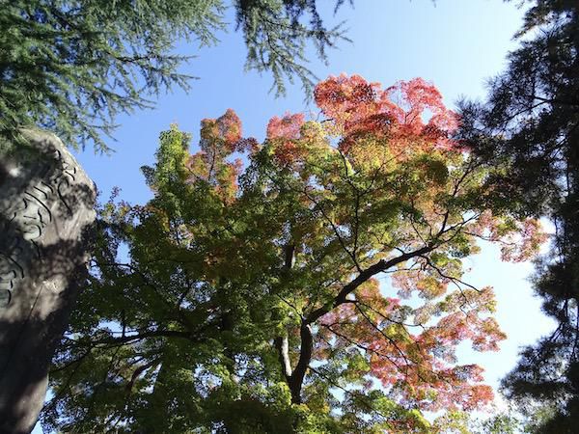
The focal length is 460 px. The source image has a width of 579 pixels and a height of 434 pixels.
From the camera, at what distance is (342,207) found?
8586mm

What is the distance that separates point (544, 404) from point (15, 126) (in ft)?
19.9

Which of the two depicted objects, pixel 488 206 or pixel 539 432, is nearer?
pixel 539 432

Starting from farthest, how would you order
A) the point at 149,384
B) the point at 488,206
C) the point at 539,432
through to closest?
the point at 149,384, the point at 488,206, the point at 539,432

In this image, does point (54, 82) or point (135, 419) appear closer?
point (54, 82)

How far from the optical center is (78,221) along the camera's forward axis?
17.9ft

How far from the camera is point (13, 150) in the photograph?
15.8 feet

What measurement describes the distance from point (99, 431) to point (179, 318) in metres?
2.33

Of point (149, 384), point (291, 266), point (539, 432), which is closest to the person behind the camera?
point (539, 432)

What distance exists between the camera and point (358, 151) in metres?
8.62

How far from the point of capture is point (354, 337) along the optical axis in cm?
1077

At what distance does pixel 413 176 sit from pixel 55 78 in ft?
18.4

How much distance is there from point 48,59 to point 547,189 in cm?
562

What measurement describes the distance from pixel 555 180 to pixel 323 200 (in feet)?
14.6

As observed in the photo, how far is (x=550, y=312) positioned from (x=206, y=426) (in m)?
4.45

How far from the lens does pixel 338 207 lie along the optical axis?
8.67 m

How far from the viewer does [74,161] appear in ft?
18.5

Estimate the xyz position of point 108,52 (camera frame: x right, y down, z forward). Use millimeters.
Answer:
(-2453, -2231, 6277)

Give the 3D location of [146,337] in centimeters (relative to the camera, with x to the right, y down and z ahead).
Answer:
(-268, 225, 866)

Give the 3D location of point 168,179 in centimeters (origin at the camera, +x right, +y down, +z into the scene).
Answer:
(-235, -72, 898)

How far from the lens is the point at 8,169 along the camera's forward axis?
4.96 metres

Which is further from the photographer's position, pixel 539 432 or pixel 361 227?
pixel 361 227

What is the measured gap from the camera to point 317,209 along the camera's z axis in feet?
28.2
